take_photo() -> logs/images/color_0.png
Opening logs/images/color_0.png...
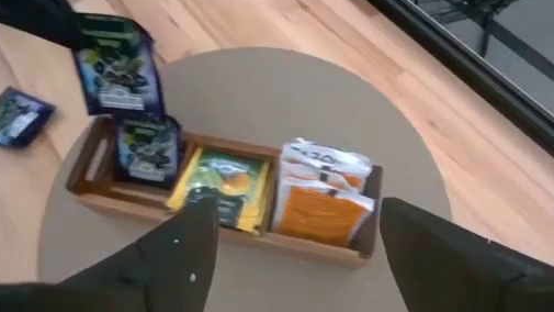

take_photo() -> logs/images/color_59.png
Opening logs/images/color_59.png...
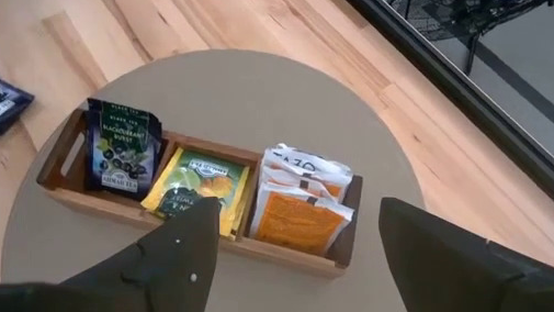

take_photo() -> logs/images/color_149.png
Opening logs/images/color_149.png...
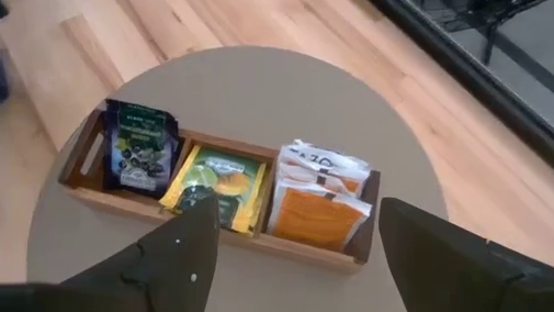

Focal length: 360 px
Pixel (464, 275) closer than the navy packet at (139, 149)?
Yes

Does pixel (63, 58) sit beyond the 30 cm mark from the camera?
Yes

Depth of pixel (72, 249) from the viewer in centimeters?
Roughly 31.0 cm from the viewpoint.

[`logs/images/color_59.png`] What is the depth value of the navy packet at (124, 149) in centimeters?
It's about 29.6 cm away.

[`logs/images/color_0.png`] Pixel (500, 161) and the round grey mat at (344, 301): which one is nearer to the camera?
I'd say the round grey mat at (344, 301).

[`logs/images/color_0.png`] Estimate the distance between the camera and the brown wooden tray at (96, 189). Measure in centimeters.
Somewhere near 30.0 cm.

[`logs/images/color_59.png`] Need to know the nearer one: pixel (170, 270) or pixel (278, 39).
Pixel (170, 270) is closest.

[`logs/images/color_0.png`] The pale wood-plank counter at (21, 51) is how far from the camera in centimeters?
It's 40.9 cm away.

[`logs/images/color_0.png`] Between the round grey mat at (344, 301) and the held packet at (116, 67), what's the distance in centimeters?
I get 25.4 cm.

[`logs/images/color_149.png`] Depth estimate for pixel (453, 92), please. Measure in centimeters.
Somewhere near 37.9 cm.

